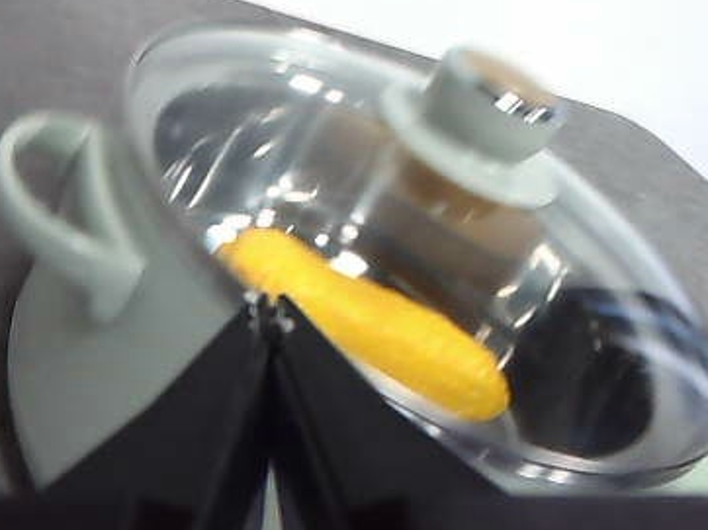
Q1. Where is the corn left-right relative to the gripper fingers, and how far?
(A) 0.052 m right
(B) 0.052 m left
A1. (A) 0.052 m right

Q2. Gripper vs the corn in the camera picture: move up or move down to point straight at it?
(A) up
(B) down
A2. (B) down

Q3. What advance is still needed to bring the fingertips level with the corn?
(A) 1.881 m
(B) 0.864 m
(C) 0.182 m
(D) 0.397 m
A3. (C) 0.182 m

